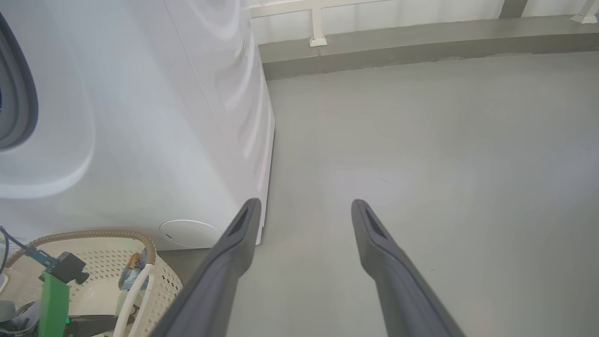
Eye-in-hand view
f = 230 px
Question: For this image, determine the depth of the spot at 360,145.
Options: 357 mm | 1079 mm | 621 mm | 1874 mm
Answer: 621 mm

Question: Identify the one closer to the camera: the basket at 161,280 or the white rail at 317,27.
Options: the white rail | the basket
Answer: the basket

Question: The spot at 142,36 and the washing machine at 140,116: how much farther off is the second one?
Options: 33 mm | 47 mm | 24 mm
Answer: 47 mm

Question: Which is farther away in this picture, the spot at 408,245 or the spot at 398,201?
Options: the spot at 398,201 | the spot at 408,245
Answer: the spot at 398,201

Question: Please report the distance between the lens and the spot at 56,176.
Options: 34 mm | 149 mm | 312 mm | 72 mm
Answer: 312 mm

